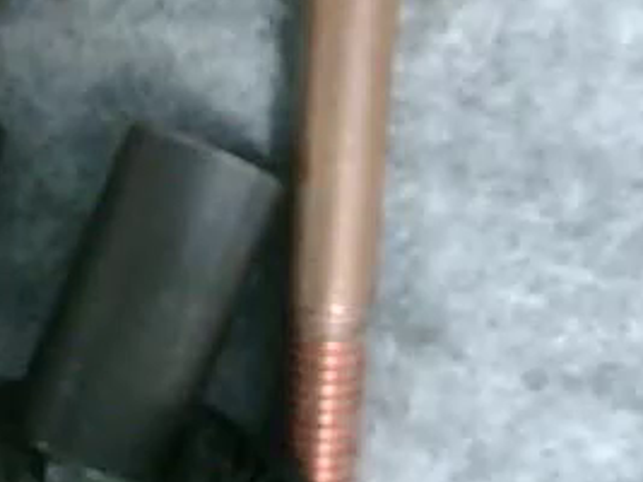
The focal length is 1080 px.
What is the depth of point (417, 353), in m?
0.13
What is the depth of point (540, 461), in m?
0.13
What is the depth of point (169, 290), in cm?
10.5
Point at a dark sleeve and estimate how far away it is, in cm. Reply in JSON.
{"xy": [160, 280], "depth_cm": 10.5}
